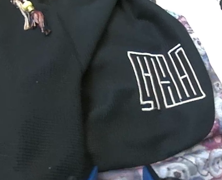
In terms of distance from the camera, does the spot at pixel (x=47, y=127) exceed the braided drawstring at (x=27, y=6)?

no

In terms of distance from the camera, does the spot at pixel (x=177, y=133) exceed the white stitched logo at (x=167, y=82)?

no

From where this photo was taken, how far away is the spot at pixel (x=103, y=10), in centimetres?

Roughly 25.5 cm from the viewpoint.

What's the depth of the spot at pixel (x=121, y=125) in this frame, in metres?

The camera is 0.186 m from the spot at pixel (x=121, y=125).

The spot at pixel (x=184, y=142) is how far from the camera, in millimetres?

About 195 mm.

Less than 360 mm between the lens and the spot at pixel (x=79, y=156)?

yes

